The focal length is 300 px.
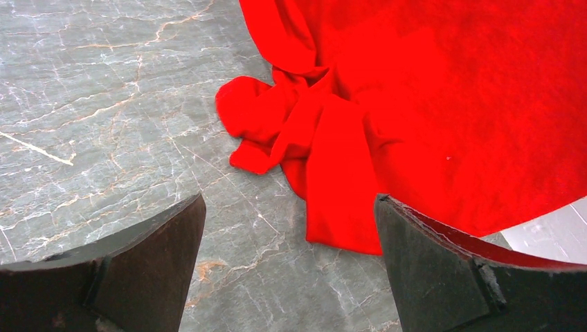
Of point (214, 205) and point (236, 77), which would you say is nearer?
point (214, 205)

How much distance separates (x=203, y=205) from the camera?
0.483 feet

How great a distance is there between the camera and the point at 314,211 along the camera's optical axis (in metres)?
0.21

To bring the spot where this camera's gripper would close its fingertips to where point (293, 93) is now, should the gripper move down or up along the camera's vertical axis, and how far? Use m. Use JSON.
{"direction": "up", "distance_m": 0.082}

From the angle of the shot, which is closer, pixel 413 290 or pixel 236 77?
pixel 413 290

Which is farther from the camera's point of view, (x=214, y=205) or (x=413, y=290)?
(x=214, y=205)

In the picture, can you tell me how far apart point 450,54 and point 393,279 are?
18.6 cm

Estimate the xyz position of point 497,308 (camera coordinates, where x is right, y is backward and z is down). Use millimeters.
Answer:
(42, -61, 29)

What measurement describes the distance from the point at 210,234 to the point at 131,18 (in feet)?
0.95

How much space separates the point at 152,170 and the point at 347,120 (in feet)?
0.52

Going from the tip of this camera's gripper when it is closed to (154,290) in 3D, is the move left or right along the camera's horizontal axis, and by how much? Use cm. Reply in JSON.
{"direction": "left", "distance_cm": 4.2}

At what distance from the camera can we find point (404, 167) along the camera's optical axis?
22.9 centimetres

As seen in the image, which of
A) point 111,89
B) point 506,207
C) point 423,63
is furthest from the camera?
point 111,89

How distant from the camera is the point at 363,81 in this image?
26.9 centimetres

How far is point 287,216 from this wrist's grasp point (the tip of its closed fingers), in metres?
0.09

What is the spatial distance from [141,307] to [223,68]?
0.938 ft

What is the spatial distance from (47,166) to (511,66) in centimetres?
33.8

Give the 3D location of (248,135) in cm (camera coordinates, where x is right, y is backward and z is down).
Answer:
(-3.7, -25.6, -2.7)

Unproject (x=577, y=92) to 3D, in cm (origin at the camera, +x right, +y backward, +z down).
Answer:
(16.8, -17.4, -4.4)

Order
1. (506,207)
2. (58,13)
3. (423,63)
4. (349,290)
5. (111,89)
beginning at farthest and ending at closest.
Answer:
(58,13) → (111,89) → (423,63) → (349,290) → (506,207)

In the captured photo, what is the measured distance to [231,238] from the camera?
0.716ft

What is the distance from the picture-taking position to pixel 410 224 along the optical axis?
0.342 feet

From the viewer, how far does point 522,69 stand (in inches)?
7.64

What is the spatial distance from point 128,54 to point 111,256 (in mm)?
302

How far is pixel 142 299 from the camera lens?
88mm

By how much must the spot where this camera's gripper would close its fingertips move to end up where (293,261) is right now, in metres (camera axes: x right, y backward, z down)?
(0.003, -0.067, 0.052)

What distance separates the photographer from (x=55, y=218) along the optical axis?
0.663 feet
